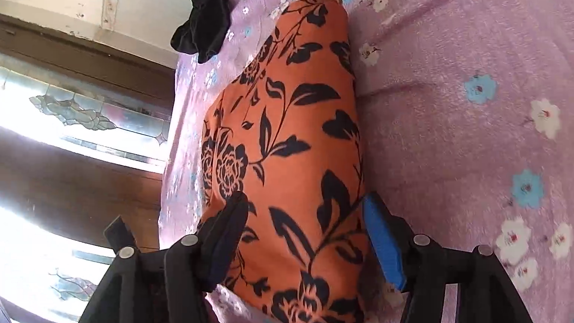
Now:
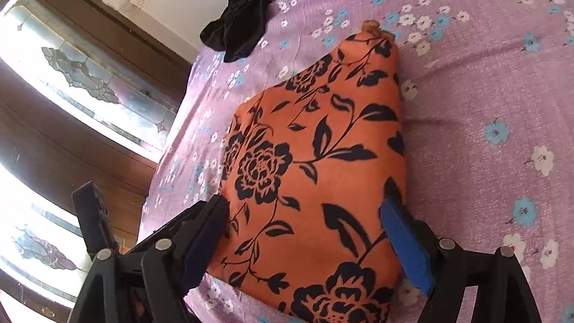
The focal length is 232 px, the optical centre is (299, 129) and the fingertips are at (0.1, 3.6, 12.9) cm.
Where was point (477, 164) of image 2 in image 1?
[459, 133]
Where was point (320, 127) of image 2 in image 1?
[263, 121]
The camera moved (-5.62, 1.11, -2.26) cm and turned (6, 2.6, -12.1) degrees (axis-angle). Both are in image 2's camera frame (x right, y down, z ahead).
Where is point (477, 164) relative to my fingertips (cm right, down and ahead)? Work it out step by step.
In image 1: (459, 133)
Lens distortion: too large to triangulate
Depth by eye ≈ 15.1 cm
Right of the camera ≈ 15.0 cm
Down from the camera ≈ 2.9 cm
Offset = (right, down, depth) - fingertips = (15.0, 2.9, 15.1) - (0.1, 3.6, 12.9) = (14.9, -0.7, 2.2) cm
Between the fingers? no
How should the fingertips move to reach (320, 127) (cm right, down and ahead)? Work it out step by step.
In image 1: (263, 121)
Lens distortion: small
With the camera's turn undone = (263, 121) rotated by (-6, -2.6, 12.1) degrees = (252, 137)
Disparity in x = 252 - 320 = -68 px
Pixels from centre = 252 - 299 = -47 px
Depth = (focal length · move right - pixels from centre · move ahead) / disparity = (232 · (-5.62) - (-47) · (-2.26)) / (-68) = (-1303.84 - 106.22) / (-68) = -1410.06 / (-68) = 20.7 cm
Right of the camera = (x - centre x) · depth / focal length = (320 - 299) · 20.7 / 232 = 1.9 cm
Down from the camera = (y - centre y) · depth / focal length = (127 - 129) · 20.7 / 232 = -0.2 cm
Offset = (right, down, depth) - fingertips = (1.9, -0.2, 20.7) - (0.1, 3.6, 12.9) = (1.8, -3.8, 7.8) cm
Between the fingers? no
